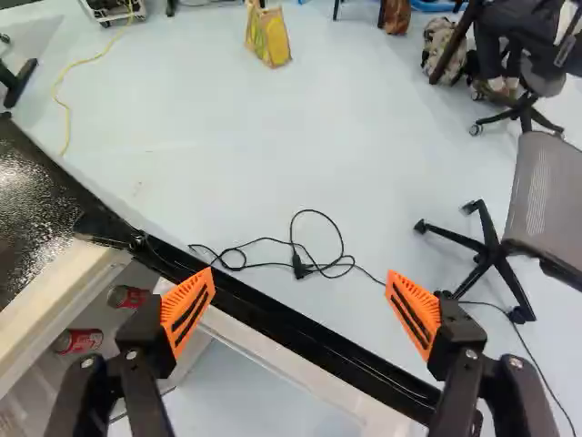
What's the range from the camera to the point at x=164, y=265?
28.5 centimeters.
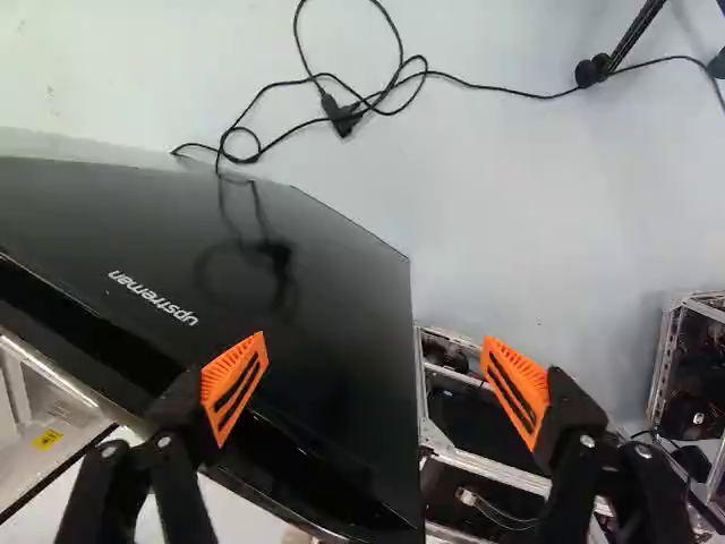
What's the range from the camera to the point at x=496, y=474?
43.2 centimeters.
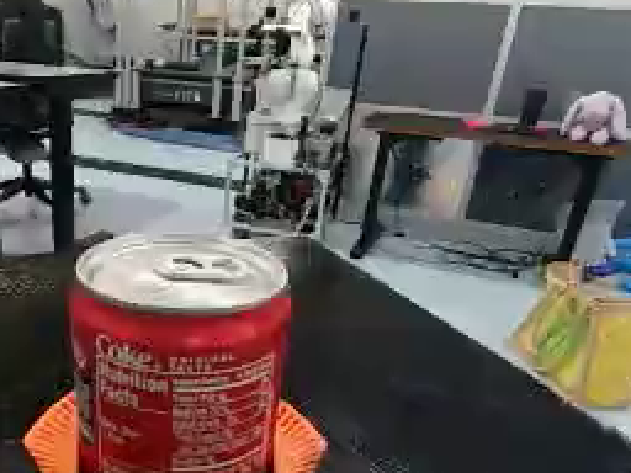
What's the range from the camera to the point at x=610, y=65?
327.3 centimeters.
